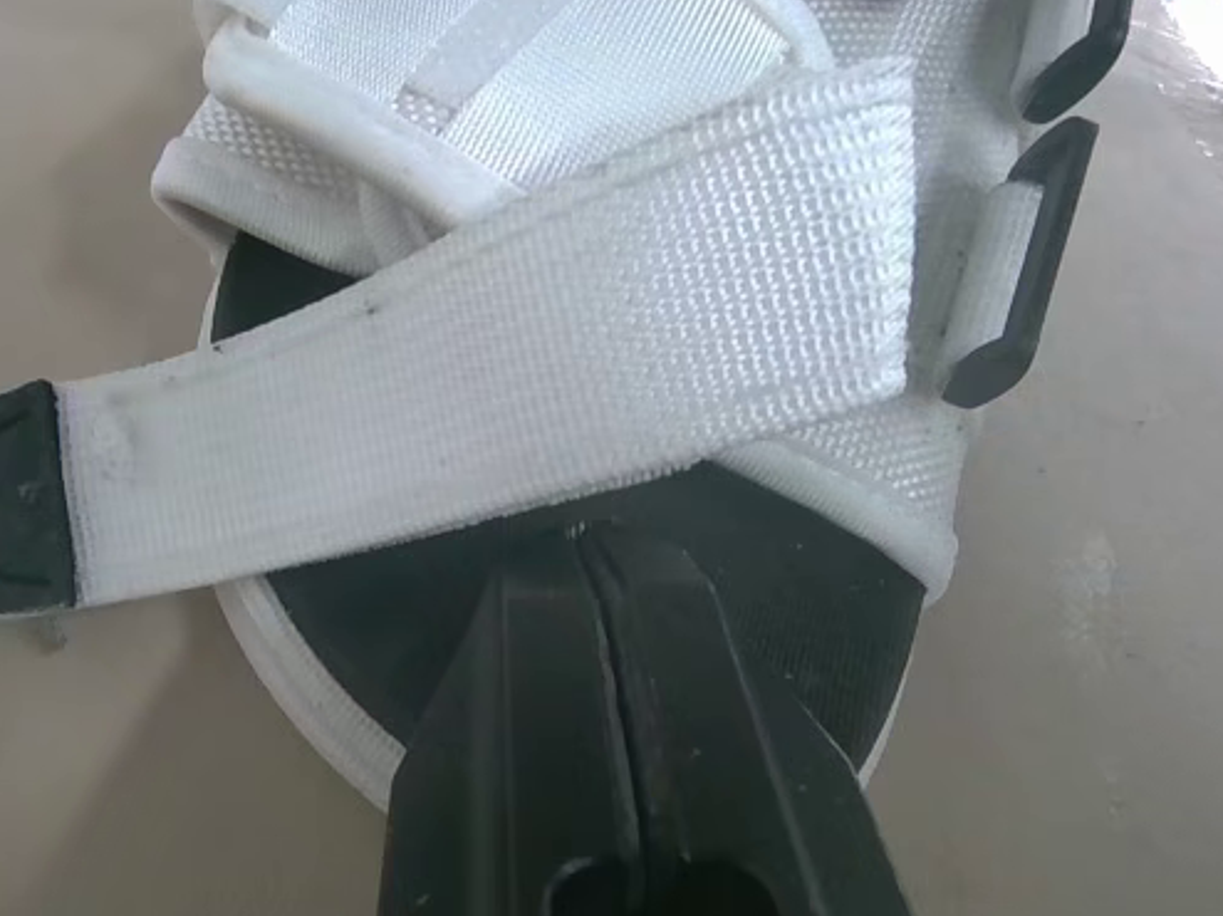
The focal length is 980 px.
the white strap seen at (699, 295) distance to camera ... 9cm
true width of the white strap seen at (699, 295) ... 3cm
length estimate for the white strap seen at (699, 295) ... 9cm
